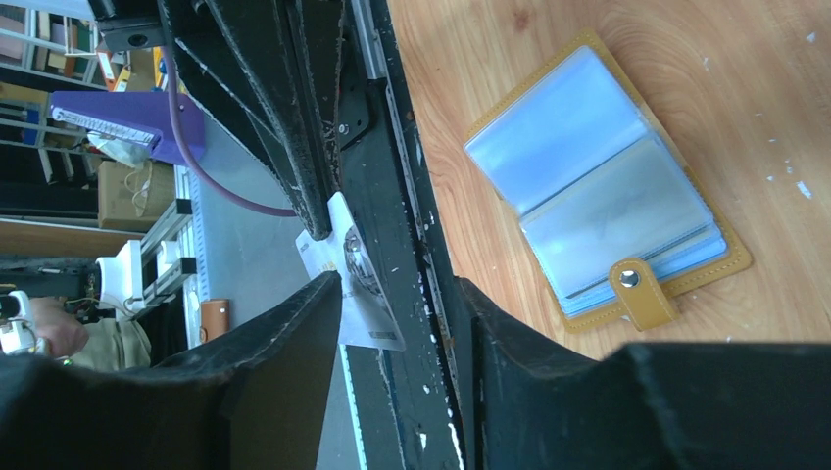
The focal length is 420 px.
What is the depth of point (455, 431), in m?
0.328
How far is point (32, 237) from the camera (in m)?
3.263
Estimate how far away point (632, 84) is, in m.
0.239
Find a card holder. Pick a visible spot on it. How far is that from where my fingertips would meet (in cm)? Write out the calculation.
Where the fingertips would meet: pixel (394, 283), depth ≈ 14.9 cm
Card holder: pixel (569, 146), depth ≈ 25.4 cm
Ahead = object depth - fingertip depth = 25.4 - 14.9 = 10.5 cm
Right of the fingertips ≈ 10.2 cm
Down from the fingertips ≈ -7.0 cm
Straight-line distance = √(ahead² + right² + down²) = √(10.5² + 10.2² + (-7.0)²) = 16.2 cm
